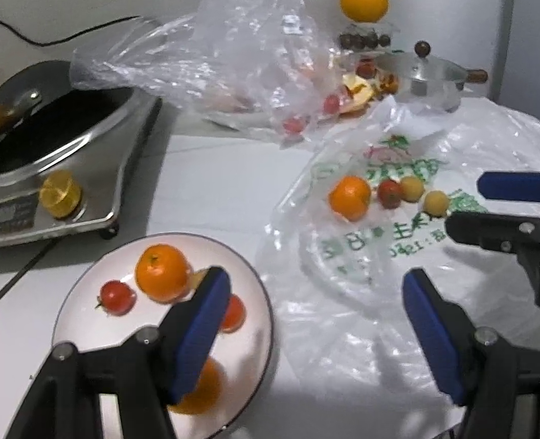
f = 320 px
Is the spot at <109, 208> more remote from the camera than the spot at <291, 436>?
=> yes
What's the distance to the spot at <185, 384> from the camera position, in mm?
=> roughly 77 millimetres
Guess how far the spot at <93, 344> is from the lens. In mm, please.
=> roughly 212 millimetres
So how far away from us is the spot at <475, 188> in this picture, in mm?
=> roughly 299 millimetres
